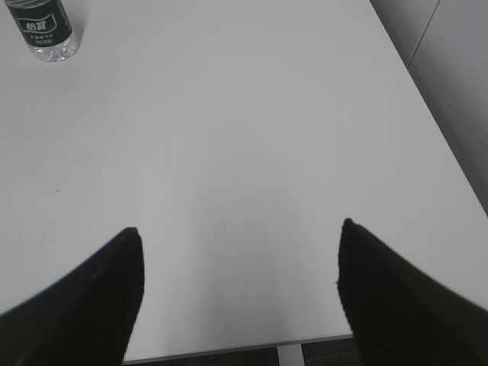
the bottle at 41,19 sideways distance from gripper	left 22.9 cm
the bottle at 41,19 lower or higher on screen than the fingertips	higher
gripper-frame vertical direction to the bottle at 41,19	up
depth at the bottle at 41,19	44.4 cm
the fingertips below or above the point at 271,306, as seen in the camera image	above
